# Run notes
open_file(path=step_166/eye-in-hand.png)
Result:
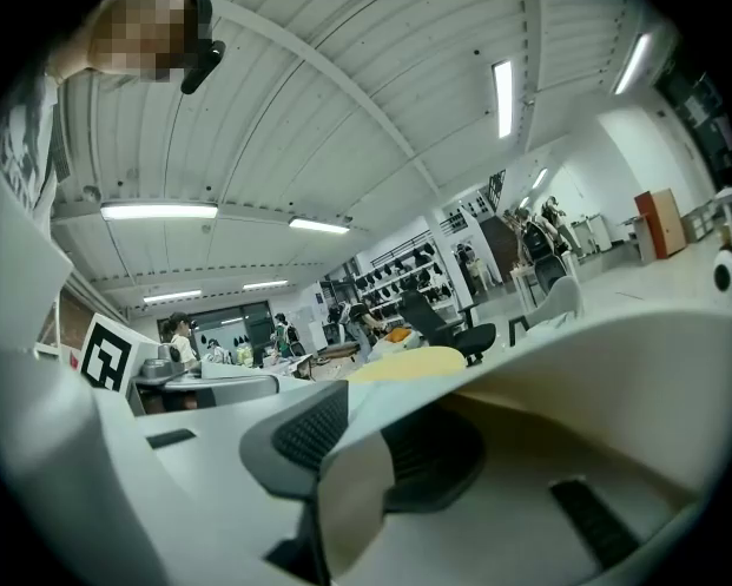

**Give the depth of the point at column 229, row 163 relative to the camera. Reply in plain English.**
1.32 meters or so.

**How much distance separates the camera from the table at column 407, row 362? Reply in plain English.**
Around 0.81 meters.

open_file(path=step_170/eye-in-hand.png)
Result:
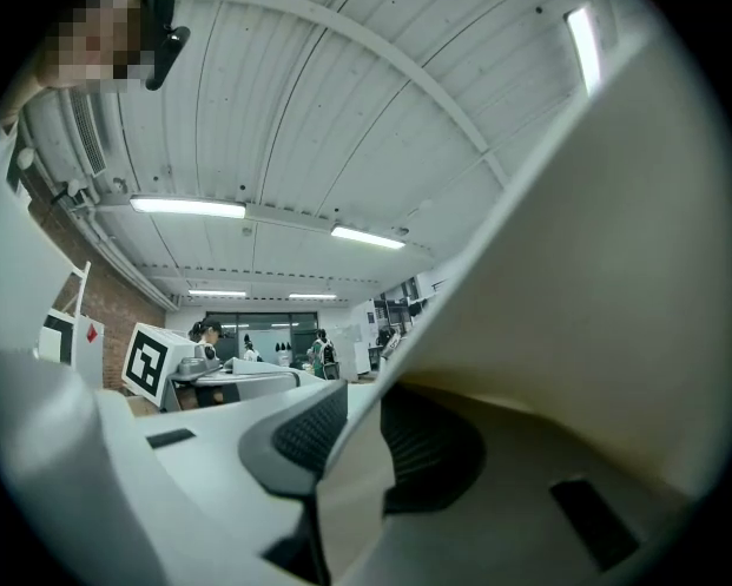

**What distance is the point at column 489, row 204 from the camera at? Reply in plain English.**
2.42 meters, roughly.

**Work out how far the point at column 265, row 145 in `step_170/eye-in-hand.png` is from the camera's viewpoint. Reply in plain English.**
It's about 1.20 meters away.

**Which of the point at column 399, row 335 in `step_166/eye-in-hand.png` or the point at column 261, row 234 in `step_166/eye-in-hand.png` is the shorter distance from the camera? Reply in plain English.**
The point at column 261, row 234 in `step_166/eye-in-hand.png` is nearer.

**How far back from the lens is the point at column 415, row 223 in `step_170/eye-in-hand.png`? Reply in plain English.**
Close to 2.76 meters.

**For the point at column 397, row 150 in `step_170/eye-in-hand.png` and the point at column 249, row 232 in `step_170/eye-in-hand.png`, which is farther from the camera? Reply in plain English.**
Looks like the point at column 249, row 232 in `step_170/eye-in-hand.png`.

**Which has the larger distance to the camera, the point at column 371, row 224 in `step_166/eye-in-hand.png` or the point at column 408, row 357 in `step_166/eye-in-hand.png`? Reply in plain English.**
I'd go with the point at column 371, row 224 in `step_166/eye-in-hand.png`.

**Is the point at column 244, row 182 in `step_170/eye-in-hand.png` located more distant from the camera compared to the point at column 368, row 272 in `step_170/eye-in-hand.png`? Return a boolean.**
false

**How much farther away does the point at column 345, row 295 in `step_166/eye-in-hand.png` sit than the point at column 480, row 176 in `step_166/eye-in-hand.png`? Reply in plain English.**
Close to 2.60 meters.

